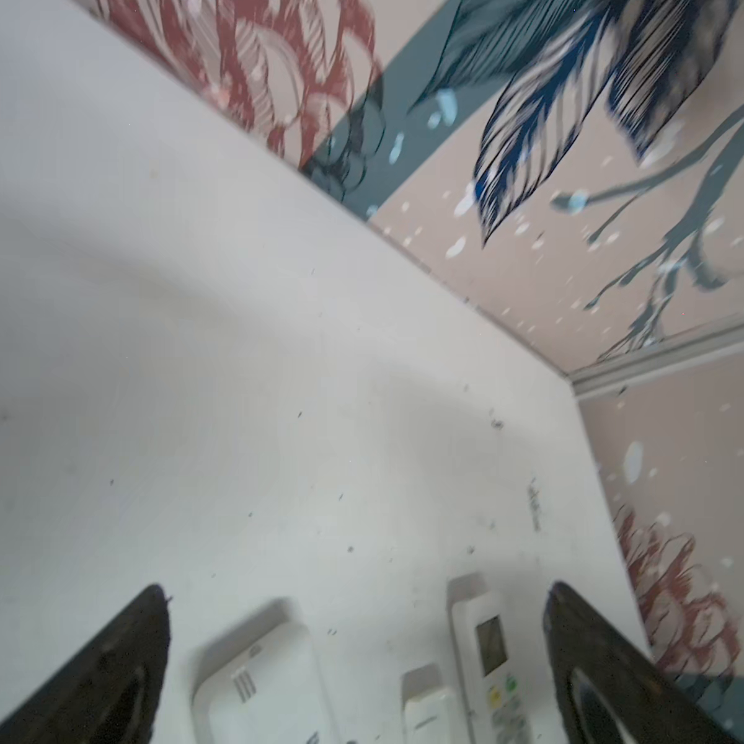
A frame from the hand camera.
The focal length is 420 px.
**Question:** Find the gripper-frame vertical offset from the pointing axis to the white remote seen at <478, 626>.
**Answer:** 19.0 centimetres down

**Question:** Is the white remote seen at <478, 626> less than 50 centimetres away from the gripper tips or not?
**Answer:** yes

